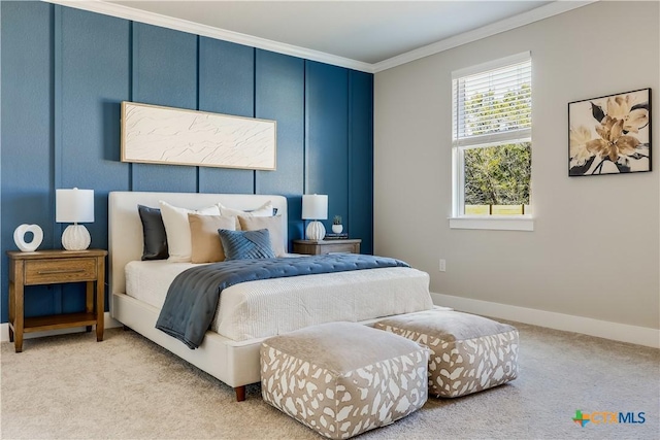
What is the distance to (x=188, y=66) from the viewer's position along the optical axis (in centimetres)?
455

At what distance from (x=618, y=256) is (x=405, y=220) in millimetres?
2211

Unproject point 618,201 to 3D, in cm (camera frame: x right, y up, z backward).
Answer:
(214, 14, -374)

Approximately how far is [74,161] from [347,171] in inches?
111

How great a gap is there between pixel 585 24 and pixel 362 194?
2799 mm

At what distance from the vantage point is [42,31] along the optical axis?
384cm

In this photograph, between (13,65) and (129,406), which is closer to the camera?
(129,406)

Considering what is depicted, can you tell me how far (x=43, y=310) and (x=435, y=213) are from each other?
3612mm

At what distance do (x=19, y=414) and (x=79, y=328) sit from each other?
1.77 meters

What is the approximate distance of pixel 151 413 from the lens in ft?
7.79

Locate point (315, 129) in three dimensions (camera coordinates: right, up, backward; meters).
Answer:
(-0.16, 0.98, -5.45)

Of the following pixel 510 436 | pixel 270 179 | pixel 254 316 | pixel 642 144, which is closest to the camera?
pixel 510 436

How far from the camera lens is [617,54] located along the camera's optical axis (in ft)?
12.3

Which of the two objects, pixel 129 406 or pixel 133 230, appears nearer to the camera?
pixel 129 406

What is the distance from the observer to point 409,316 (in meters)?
2.95

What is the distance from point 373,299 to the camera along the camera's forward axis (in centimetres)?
311

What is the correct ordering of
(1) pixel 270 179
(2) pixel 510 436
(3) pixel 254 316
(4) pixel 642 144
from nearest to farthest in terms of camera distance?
(2) pixel 510 436 → (3) pixel 254 316 → (4) pixel 642 144 → (1) pixel 270 179

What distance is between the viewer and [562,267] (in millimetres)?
4094

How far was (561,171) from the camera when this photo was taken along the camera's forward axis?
4.10 meters

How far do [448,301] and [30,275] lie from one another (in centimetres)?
363

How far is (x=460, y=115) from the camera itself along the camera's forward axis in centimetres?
495

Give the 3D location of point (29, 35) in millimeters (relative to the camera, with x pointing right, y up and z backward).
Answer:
(-2265, 1391, -3783)

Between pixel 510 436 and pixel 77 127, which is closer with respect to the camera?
pixel 510 436
